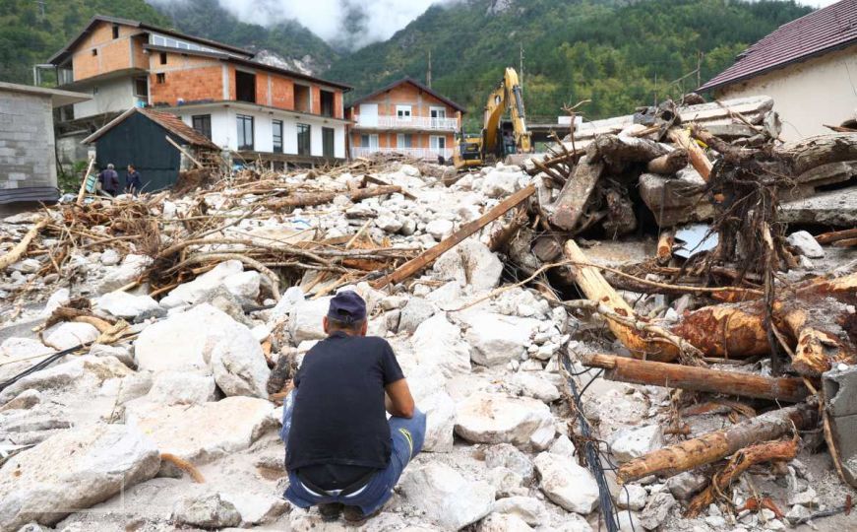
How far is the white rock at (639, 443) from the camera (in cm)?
353.7
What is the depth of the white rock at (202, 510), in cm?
247.3
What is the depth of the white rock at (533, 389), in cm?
421.9
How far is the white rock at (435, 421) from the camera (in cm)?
335.7
